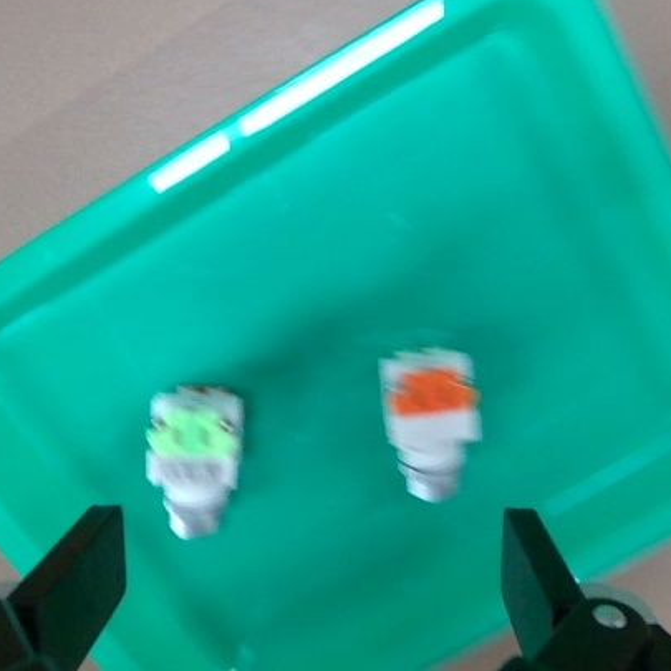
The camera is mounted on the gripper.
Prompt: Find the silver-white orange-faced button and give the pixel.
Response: (433,413)

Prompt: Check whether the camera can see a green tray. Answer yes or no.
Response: Yes.

